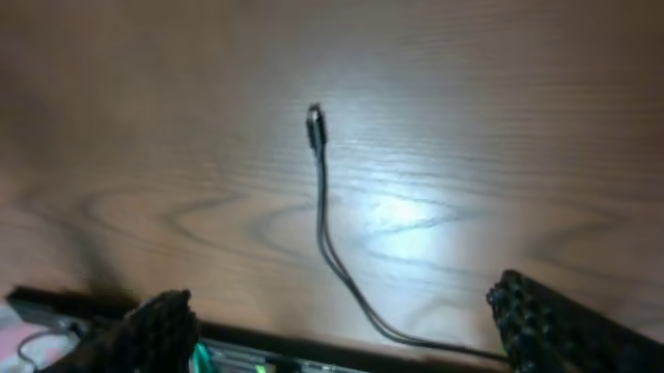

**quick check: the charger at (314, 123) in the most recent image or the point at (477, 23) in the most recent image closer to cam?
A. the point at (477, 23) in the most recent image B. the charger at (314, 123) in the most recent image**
A. the point at (477, 23) in the most recent image

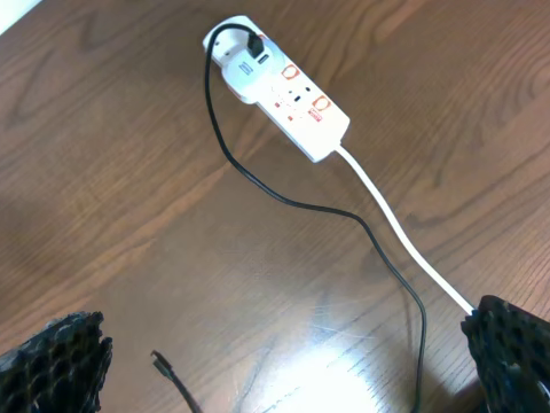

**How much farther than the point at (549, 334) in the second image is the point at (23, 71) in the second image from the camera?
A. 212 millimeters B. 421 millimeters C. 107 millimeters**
B. 421 millimeters

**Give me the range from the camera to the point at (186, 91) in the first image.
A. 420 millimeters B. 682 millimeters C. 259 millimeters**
C. 259 millimeters

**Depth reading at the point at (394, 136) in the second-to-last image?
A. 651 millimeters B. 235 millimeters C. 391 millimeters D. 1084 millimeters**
B. 235 millimeters

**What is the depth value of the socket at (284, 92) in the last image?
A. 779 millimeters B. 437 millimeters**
B. 437 millimeters

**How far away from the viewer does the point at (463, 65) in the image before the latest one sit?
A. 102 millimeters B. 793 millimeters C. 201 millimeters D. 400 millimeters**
C. 201 millimeters

